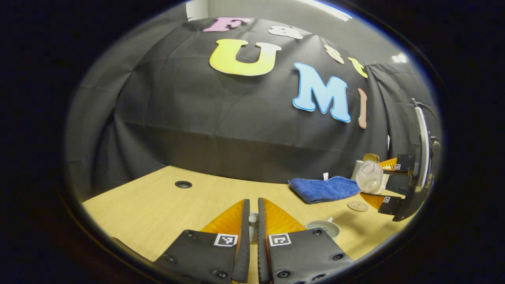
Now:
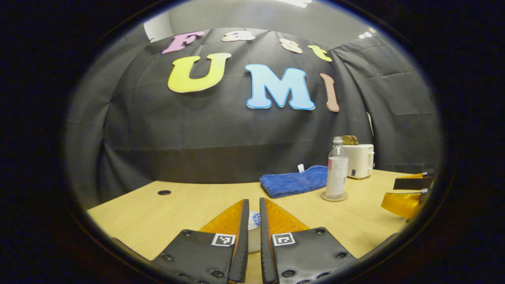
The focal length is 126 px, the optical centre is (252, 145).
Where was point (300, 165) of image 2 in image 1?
[326, 174]
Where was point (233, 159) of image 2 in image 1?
[267, 157]
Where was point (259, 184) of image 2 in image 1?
[287, 186]
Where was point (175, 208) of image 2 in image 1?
[204, 207]
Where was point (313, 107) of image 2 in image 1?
[349, 120]
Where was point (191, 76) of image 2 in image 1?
[237, 59]
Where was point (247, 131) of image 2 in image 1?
[288, 130]
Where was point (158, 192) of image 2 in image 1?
[176, 183]
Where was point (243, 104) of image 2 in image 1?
[288, 101]
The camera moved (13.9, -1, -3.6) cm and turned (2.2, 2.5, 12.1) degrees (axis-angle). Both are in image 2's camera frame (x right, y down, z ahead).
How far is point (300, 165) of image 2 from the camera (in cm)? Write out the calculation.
Match in image 1: (326, 174)
Lens distortion: too large to triangulate
Depth by eye ≈ 61.8 cm
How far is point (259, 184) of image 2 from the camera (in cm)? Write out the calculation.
Match in image 1: (287, 186)
Lens distortion: too large to triangulate
Depth by eye ≈ 55.6 cm
